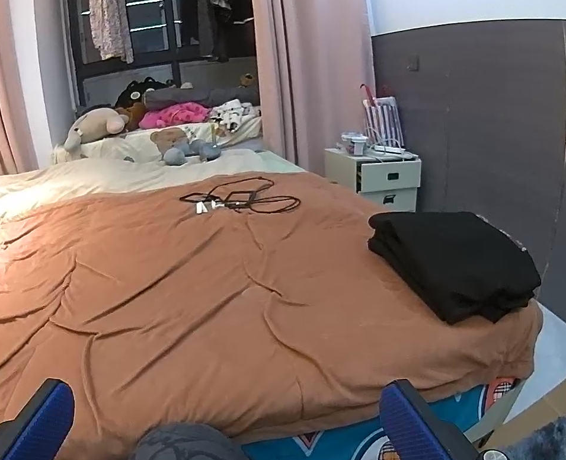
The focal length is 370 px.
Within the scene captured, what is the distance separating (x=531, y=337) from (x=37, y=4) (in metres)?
2.121

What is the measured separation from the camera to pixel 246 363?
415 mm

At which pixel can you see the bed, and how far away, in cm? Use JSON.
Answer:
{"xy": [88, 444], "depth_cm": 30.5}

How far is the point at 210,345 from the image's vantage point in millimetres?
441

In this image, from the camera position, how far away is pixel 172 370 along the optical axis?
40.0 cm

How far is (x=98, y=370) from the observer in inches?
15.45

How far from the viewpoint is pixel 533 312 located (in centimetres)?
50.6

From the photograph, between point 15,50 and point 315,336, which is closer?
point 315,336

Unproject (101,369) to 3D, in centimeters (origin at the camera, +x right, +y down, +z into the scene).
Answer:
(-21.7, 16.6, 39.5)

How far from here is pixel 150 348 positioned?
434 millimetres

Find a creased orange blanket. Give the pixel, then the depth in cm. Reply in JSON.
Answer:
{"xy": [124, 303], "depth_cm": 53.2}

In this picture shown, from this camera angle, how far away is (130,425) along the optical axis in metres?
0.327

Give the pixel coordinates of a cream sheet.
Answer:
[124, 175]

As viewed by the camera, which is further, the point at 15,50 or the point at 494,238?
the point at 15,50

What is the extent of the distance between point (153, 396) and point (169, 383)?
2.5 cm

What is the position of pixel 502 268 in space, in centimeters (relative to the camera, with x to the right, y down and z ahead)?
(33.9, 4.7, 50.7)

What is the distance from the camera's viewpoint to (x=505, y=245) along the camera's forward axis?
0.557 metres

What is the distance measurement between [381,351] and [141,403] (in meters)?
0.284

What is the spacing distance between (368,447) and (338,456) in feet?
0.145

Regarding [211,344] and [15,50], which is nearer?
[211,344]
